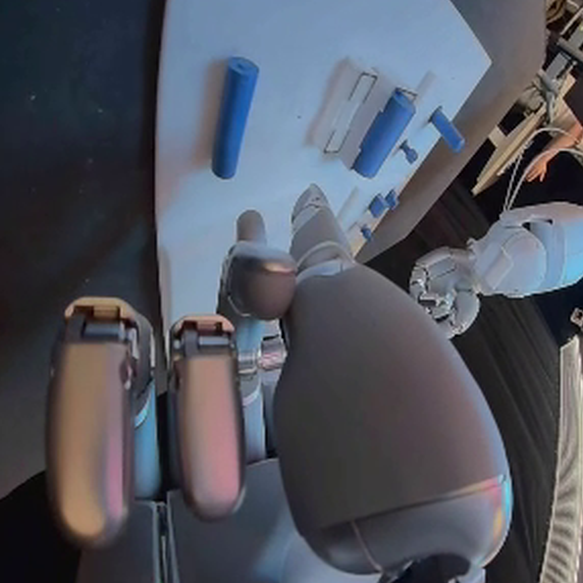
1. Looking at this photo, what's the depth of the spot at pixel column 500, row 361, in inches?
57.0 inches
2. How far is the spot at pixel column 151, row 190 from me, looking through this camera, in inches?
5.1 inches
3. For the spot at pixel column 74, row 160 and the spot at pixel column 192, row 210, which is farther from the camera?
the spot at pixel column 192, row 210
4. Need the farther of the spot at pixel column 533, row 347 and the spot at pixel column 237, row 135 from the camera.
the spot at pixel column 533, row 347
